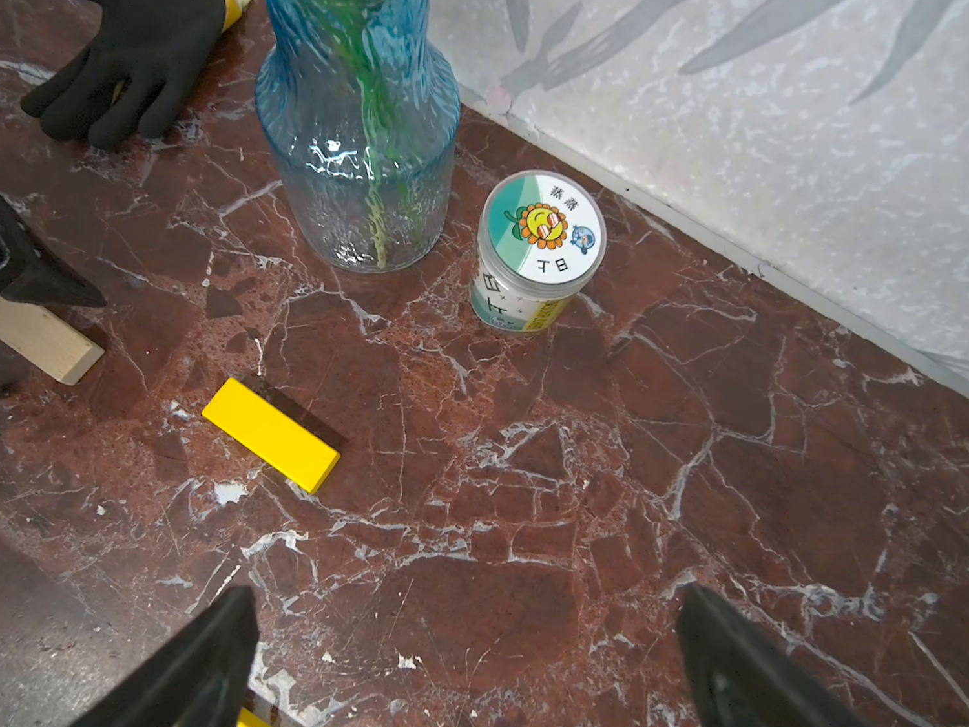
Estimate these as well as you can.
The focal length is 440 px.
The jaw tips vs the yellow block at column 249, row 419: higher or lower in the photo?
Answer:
The jaw tips are lower in the photo.
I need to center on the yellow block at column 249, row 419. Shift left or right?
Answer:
From what I can see, left.
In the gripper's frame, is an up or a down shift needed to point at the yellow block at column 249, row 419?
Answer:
Go down.
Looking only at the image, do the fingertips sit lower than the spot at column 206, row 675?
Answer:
No.
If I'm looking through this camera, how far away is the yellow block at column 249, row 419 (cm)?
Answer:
Depth: 29.6 cm.
